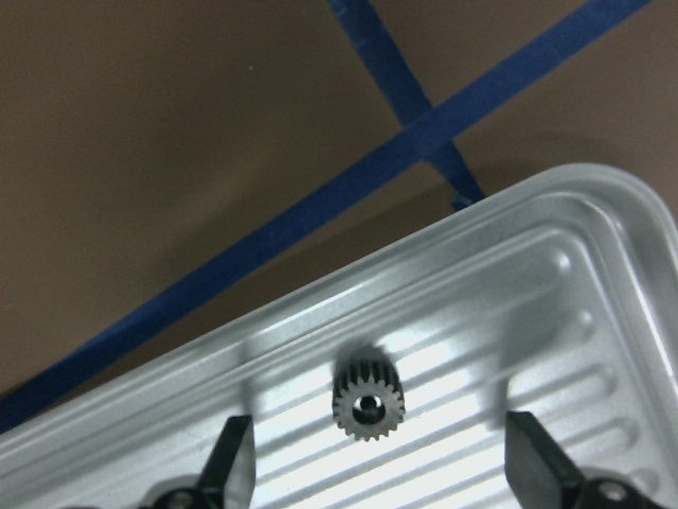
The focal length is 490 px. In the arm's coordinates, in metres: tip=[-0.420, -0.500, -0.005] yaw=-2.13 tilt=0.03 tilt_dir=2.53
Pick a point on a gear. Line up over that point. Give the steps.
Gear: at (368, 402)
Where the gripper would land: (377, 432)
Error right in the picture: about -0.004 m
Error up in the picture: about 0.015 m
Picture right, in the arm's axes = (cos(yaw), sin(yaw)) = (cos(-2.13), sin(-2.13)) = (-0.531, -0.848)
Picture up, in the arm's axes = (-sin(yaw), cos(yaw)) = (0.848, -0.531)
Move = error right * picture right + error up * picture up = -0.004 * (-0.531, -0.848) + 0.015 * (0.848, -0.531) = (0.015, -0.005) m
Target = tip + move = (-0.420, -0.500) + (0.015, -0.005) = (-0.405, -0.505) m
Distance to move = sqrt(0.015^2 + (-0.005)^2) = 0.016 m
Lined up already (within 0.02 m)? 0.016 < 0.02, so yes
